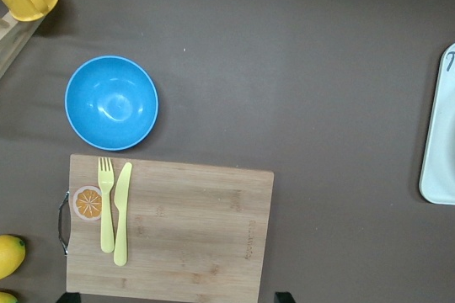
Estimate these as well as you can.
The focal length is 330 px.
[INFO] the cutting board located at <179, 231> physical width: 13 inches
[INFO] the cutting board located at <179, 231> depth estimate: 21 inches
